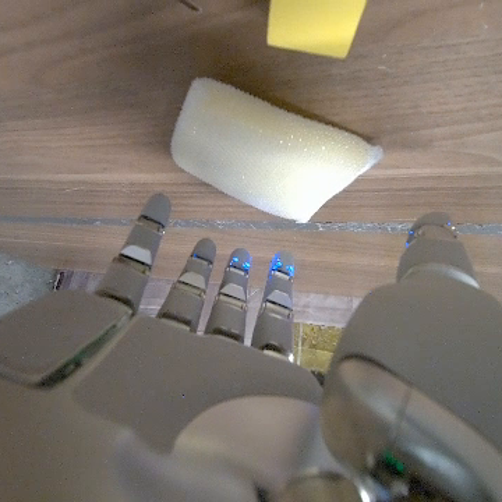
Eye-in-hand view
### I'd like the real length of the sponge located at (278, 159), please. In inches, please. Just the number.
3.8

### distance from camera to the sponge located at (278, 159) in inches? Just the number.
6.5

